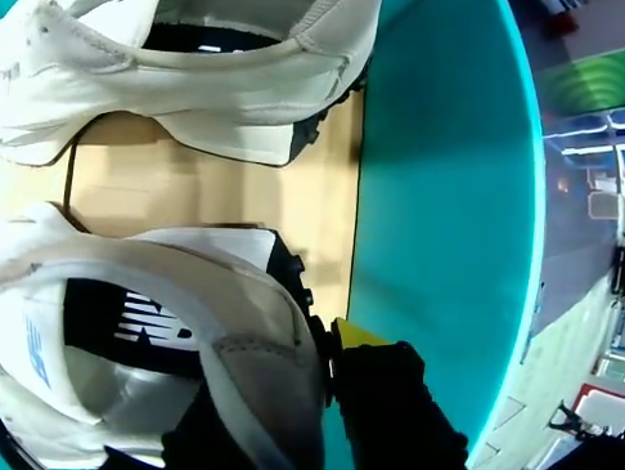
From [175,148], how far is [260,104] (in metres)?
0.082

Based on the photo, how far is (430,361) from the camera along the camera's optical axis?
4.37 inches

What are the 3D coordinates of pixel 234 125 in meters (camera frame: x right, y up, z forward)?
(-0.042, 0.057, 0.132)

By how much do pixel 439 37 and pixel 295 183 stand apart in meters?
0.128

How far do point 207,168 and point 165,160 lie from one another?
29 millimetres

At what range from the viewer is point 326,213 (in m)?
0.184

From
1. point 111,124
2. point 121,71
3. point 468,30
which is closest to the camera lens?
point 121,71

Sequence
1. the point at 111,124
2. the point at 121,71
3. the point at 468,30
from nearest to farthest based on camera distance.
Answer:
the point at 121,71 < the point at 468,30 < the point at 111,124

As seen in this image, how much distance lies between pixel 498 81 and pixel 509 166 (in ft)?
0.120

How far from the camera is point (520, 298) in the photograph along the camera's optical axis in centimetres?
7.2

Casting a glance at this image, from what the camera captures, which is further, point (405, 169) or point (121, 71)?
point (405, 169)

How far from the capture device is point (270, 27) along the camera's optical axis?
0.118 metres

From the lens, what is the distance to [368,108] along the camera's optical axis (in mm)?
179

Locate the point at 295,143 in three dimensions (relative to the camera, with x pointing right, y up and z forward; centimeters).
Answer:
(-1.0, 5.3, 15.3)

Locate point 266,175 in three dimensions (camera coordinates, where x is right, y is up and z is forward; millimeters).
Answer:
(-30, 38, 171)

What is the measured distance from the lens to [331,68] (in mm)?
88

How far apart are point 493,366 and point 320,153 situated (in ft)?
0.526

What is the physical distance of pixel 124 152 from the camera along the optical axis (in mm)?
141

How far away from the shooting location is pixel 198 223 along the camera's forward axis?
161mm

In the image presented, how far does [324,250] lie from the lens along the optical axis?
0.610 ft

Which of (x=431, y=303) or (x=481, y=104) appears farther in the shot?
(x=431, y=303)

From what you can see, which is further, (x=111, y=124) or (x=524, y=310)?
(x=111, y=124)

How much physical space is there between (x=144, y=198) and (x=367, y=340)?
0.151 meters
